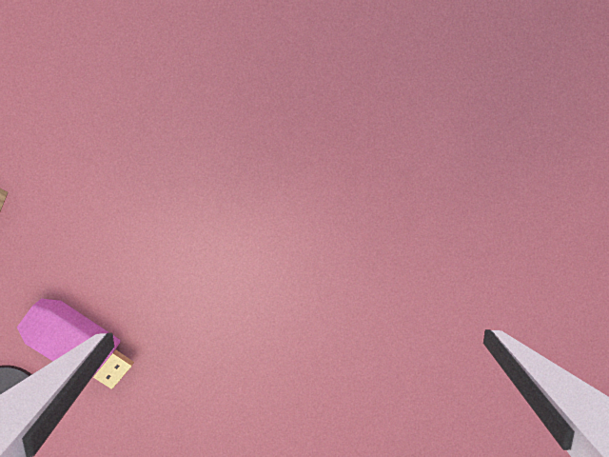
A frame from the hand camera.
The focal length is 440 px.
<question>Please report the distance between the fingertips and the plug. Answer in millimeters. Number only.</question>
<answer>101</answer>
<question>How far forward of the tool tip is pixel (577, 348), along the tool axis? Answer in millimeters. Number only.</question>
<answer>55</answer>
<question>Report the horizontal and vertical correction that brings the gripper in line with pixel (329, 367). Answer in millimeters. Number only. Positive means right and up.</question>
<answer>12, -47</answer>
<question>How far is it from the fingertips to pixel (503, 202)? Answer in millimeters. Number only.</question>
<answer>94</answer>
